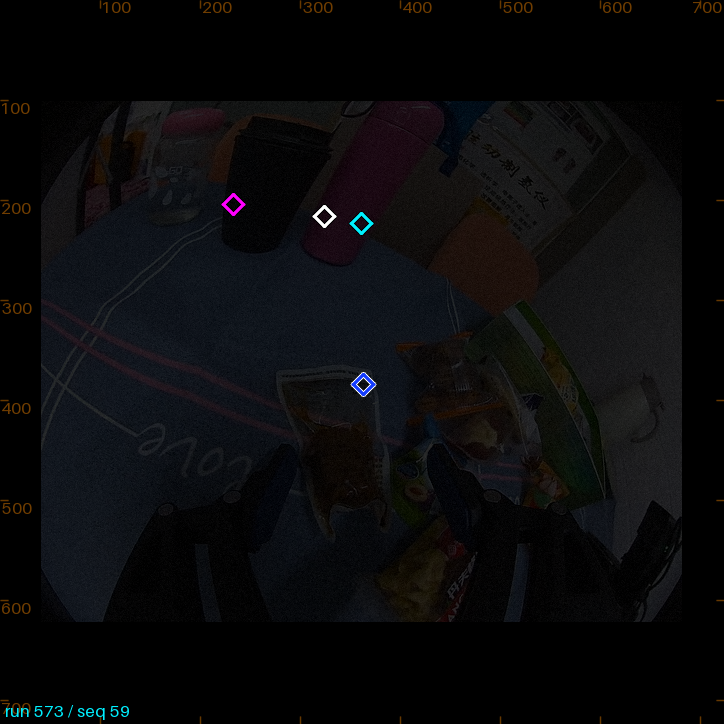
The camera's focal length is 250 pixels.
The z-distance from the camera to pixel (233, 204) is 14.4 cm.
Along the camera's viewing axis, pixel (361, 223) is 19.5 cm out.
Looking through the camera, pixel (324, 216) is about 19.1 cm away.
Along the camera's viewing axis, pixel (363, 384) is 15.2 cm out.
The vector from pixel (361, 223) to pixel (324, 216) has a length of 3.6 cm.
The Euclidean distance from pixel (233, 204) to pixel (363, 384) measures 18.4 cm.
